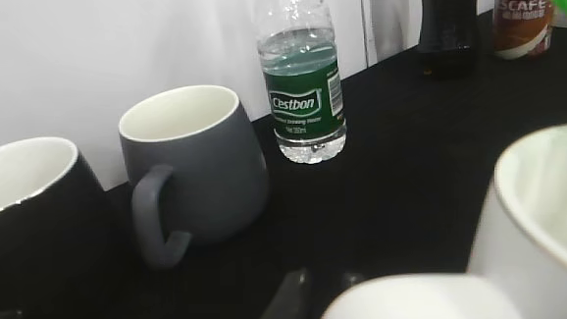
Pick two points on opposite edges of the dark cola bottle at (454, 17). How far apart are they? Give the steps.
Actual size ≈ 4.8 cm
Endpoints: (422, 17), (477, 17)
Size in pixels = 477 − 422 = 55 px
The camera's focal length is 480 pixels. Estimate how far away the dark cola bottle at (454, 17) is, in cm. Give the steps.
Distance from the camera = focal length × actual size / size in pixels = 480 × 4.8 / 55 = 41.9 cm
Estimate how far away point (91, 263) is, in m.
0.268
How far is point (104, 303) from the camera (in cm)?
27.5
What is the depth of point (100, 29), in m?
0.363
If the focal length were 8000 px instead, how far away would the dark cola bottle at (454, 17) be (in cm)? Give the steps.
Distance from the camera = focal length × actual size / size in pixels = 8000 × 4.8 / 55 = 698.2 cm
